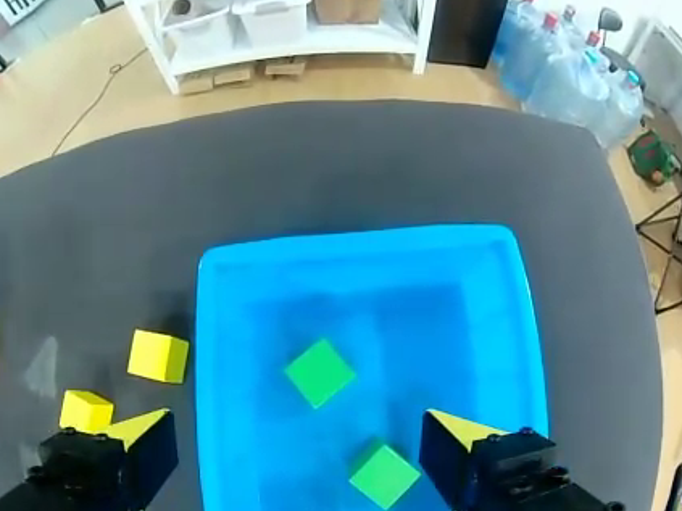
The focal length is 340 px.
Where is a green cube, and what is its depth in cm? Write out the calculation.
Location: (320, 371)
Edges: (300, 389), (340, 356)
Size in pixels = √((340 − 300)² + (389 − 356)²) = 52 px
Actual size ≈ 2.8 cm
Depth = focal length × actual size / size in pixels = 340 × 2.8 / 52 = 18.3 cm
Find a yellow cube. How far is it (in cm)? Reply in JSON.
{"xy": [158, 357], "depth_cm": 20.1}
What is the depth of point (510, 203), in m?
0.239
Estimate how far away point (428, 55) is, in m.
1.161
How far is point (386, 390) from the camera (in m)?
0.208
